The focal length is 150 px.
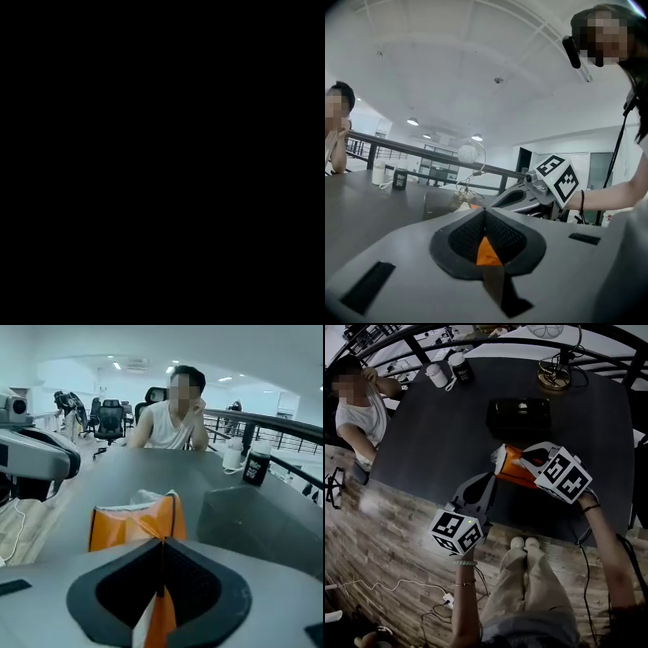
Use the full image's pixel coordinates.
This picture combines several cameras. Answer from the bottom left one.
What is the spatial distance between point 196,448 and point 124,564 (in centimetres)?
97.8

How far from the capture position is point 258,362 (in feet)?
8.052

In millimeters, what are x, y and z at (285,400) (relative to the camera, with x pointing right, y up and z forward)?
(4110, 2737, 3546)

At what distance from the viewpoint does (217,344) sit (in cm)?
232.1

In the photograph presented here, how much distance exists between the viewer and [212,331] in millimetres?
2106

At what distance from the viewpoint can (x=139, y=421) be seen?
0.906 metres

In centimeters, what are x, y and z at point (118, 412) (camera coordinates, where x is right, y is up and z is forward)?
(-87.5, 146.2, 272.0)

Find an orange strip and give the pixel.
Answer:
(155,634)

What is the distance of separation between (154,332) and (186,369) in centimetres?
308.9

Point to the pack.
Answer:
(135, 518)

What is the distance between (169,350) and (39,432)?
384.5 cm

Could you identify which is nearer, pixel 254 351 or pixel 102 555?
pixel 102 555

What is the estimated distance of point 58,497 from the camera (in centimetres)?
161.2

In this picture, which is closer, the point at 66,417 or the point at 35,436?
the point at 35,436

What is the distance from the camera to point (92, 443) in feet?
11.705

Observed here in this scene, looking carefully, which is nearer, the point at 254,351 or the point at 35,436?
the point at 35,436

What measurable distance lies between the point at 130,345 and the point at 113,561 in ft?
13.396

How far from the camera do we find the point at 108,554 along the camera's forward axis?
86 mm

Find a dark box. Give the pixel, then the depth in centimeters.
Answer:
[263, 514], 36.1 centimeters

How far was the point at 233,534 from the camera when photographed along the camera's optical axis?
30.1 centimetres
